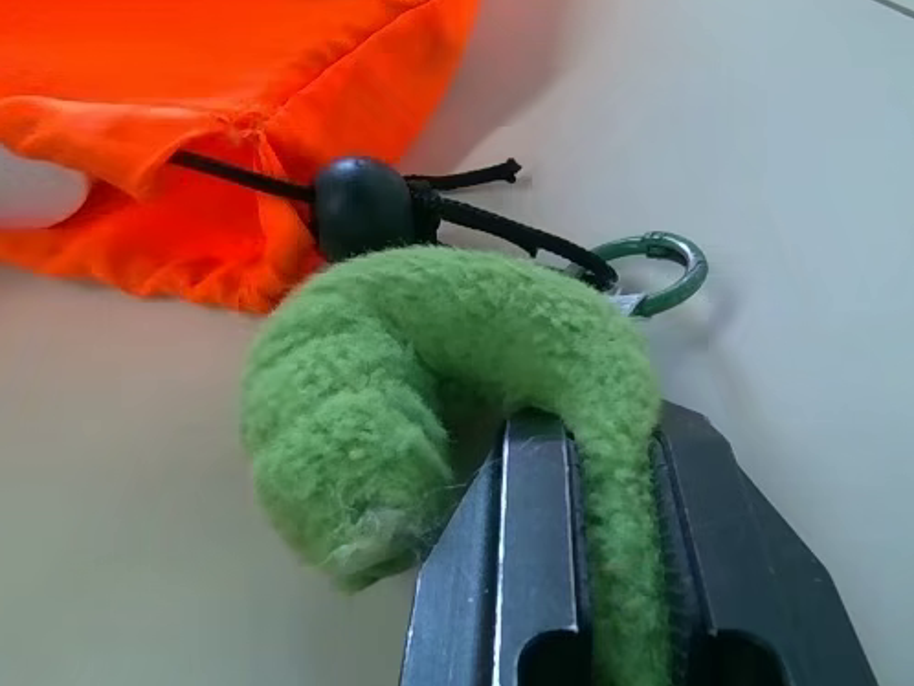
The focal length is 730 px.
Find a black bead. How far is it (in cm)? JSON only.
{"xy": [362, 197], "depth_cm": 11.8}
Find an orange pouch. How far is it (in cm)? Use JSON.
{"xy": [272, 61], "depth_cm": 14.8}
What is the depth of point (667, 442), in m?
0.08
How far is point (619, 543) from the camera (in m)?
0.07
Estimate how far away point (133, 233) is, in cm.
12.9
